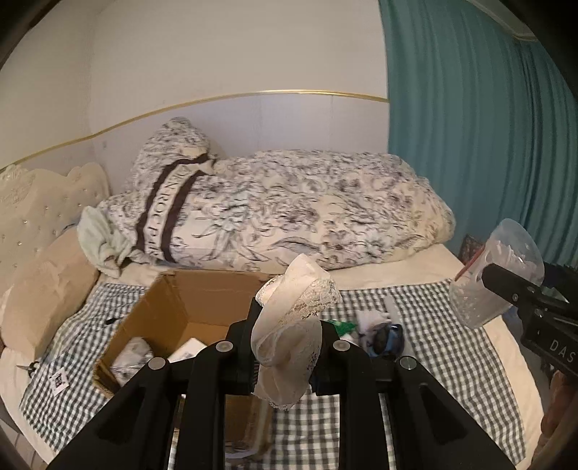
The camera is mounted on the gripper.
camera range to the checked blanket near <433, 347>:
35.2 cm.
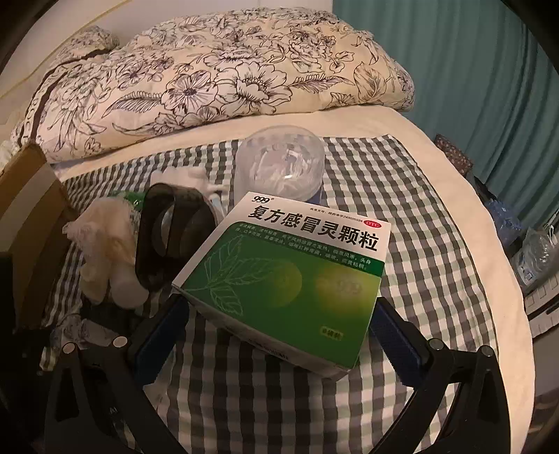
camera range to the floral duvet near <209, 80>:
29.3 cm.
